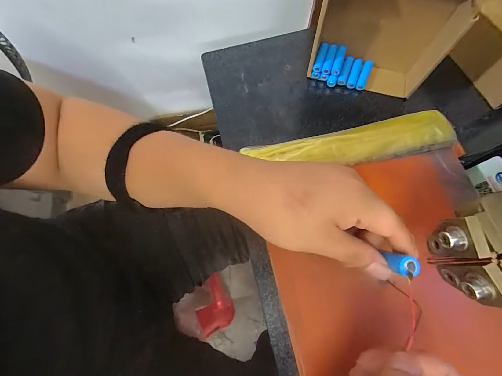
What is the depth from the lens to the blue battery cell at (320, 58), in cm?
39.3
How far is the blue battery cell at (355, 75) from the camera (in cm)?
39.3
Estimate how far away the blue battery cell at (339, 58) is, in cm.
38.8
